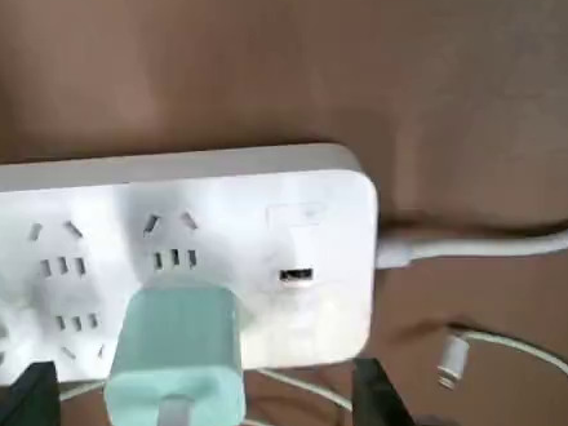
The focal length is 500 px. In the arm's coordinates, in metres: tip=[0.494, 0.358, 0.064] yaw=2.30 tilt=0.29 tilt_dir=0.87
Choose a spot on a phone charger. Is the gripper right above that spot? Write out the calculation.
Phone charger: at (174, 356)
Spot straight below the gripper: (210, 364)
Offset right in the picture: about -0.011 m
Offset up in the picture: about 0.003 m
Picture right, in the arm's axes = (cos(yaw), sin(yaw)) = (cos(2.30), sin(2.30)) = (-0.666, 0.746)
Picture up, in the arm's axes = (-sin(yaw), cos(yaw)) = (-0.746, -0.666)
Move = offset right * picture right + offset up * picture up = -0.011 * (-0.666, 0.746) + 0.003 * (-0.746, -0.666) = (0.005, -0.010) m
Target = tip + move = (0.494, 0.358) + (0.005, -0.010) = (0.499, 0.348) m
Length of the move = sqrt(0.005^2 + (-0.010)^2) = 0.011 m
Lined up (within 0.02 m)? 0.011 < 0.02, so yes
